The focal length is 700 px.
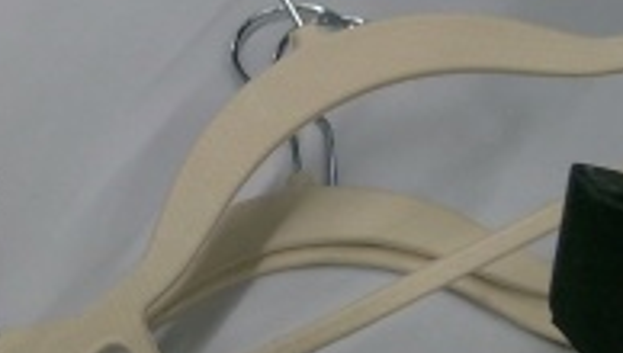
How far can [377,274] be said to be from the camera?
0.220 metres

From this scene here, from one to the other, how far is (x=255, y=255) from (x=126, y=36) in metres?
0.103

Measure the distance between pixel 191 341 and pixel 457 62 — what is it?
0.107m

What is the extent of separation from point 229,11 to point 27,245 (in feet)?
0.391

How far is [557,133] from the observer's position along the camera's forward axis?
0.254 metres

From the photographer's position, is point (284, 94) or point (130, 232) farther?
point (130, 232)

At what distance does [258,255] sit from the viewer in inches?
8.50

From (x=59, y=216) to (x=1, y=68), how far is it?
0.224ft

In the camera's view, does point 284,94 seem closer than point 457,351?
Yes

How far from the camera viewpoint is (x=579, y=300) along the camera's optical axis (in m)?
0.099

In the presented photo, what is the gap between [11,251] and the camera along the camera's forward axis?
21.0cm

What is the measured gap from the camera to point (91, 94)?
0.798 ft

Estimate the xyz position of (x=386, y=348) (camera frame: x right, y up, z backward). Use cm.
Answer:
(2.1, -5.0, -20.9)

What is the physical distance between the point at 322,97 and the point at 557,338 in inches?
4.00

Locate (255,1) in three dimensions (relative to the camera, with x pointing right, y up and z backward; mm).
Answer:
(-23, 69, -273)

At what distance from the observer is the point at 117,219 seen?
0.219 meters

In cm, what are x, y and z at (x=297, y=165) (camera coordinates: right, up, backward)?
(-0.6, 0.4, -23.5)

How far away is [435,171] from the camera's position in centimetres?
24.1

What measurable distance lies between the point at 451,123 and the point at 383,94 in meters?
0.025

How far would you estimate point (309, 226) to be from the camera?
223mm
